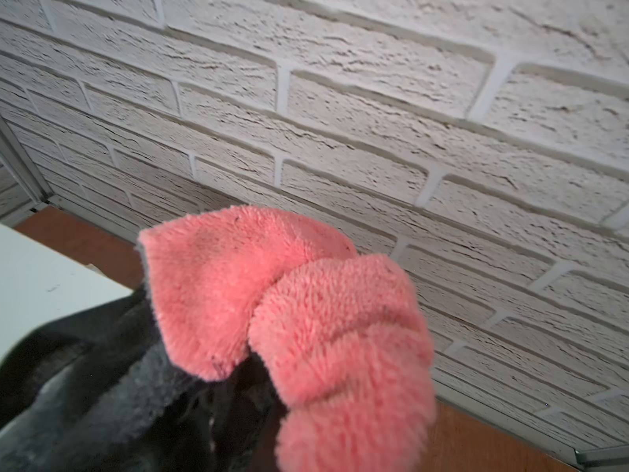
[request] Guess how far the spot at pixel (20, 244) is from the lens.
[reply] 15.5 cm
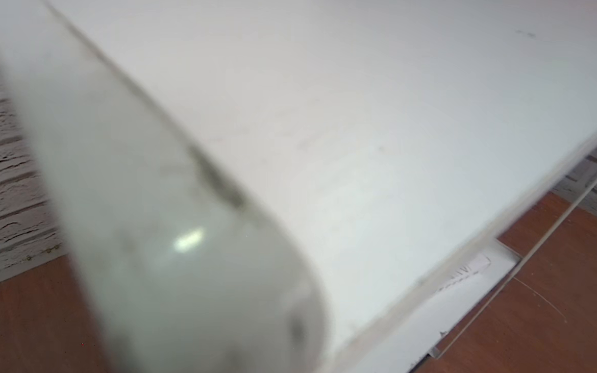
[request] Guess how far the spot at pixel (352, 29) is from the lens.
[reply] 11.4 cm
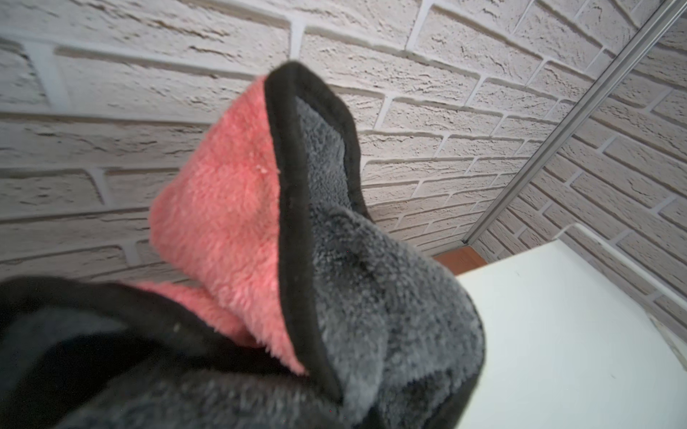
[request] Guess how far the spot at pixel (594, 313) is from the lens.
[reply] 19.6 cm
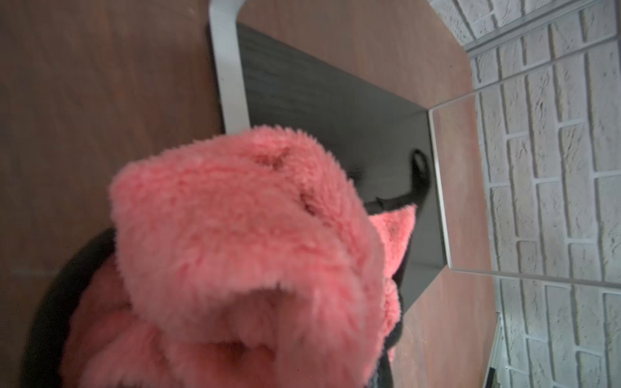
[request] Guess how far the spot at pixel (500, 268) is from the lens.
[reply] 62.8 cm
